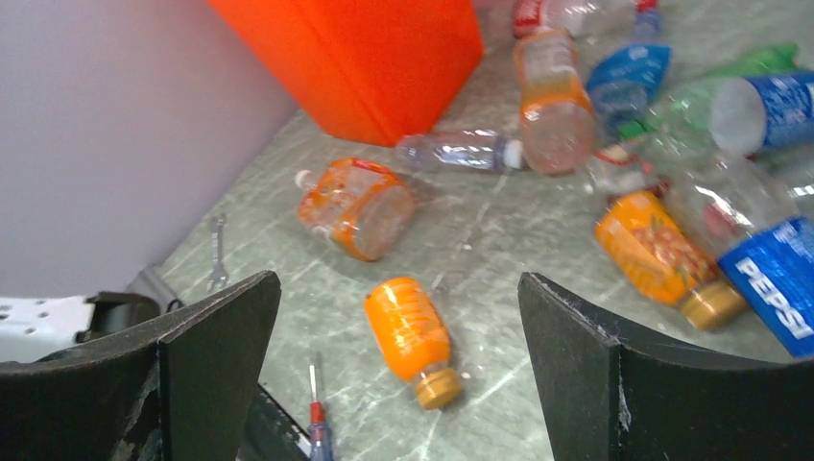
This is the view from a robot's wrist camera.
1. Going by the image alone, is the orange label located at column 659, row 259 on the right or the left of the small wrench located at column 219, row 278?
right
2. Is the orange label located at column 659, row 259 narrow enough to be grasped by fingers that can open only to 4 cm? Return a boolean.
false
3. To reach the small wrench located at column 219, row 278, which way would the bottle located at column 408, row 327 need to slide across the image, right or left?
left
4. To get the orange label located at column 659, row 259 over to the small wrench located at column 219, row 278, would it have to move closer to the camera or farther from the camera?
farther
